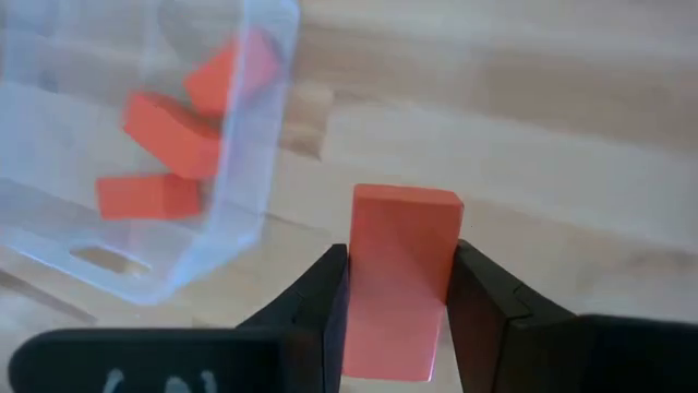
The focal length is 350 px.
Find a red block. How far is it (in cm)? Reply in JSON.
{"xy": [180, 138], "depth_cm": 21.8}
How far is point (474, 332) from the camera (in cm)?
6.6
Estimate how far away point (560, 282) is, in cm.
18.9
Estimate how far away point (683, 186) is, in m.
0.169
